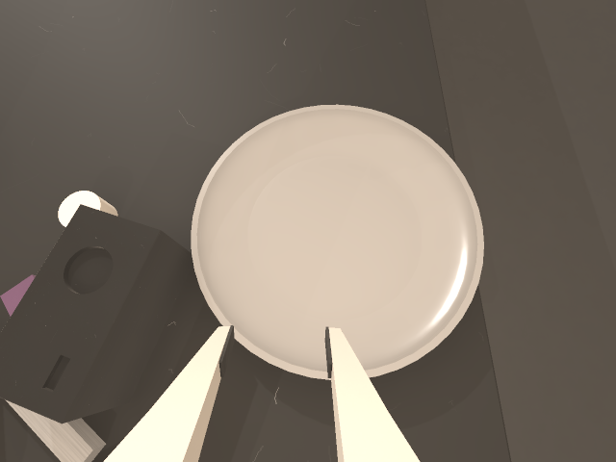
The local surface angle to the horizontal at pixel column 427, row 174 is 23°.
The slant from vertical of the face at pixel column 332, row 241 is 90°.
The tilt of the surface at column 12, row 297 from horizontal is 0°.
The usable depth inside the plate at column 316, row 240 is 21 millimetres.
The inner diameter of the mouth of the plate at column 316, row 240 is 220 millimetres.
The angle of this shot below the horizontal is 70°.
